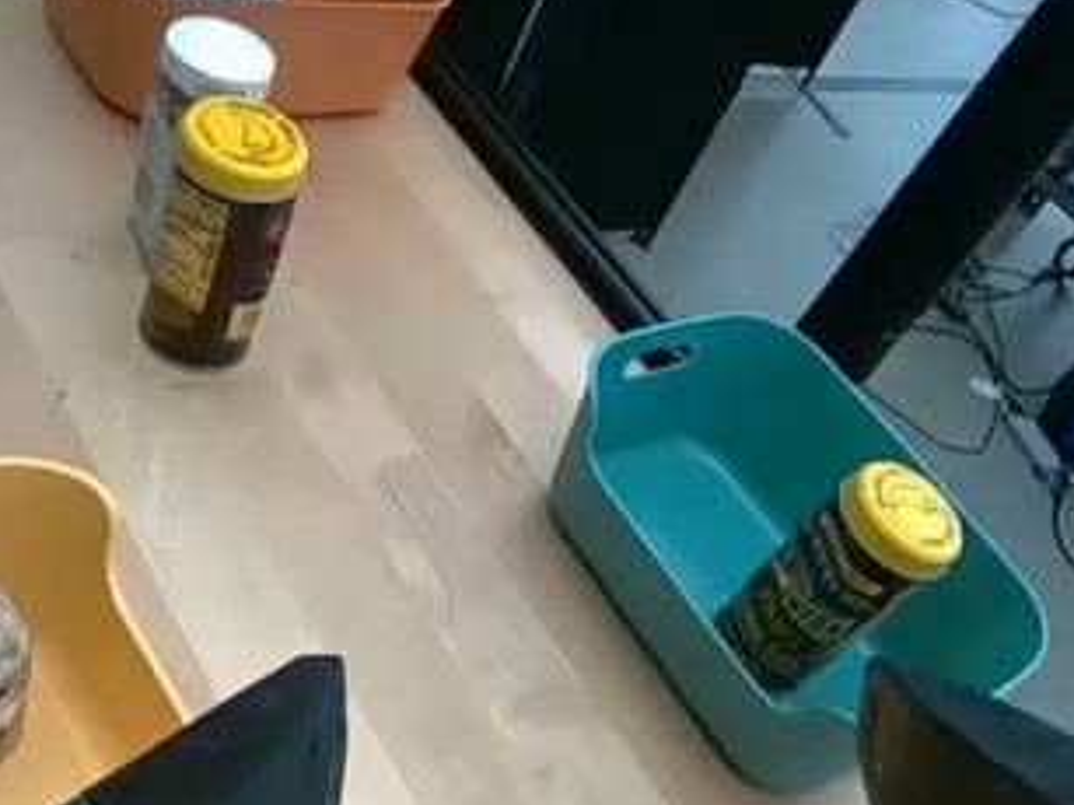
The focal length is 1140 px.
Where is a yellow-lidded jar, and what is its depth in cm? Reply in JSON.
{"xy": [841, 572], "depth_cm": 43.8}
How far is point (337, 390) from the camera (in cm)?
51.6
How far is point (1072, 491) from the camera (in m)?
2.33
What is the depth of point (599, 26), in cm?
174.4
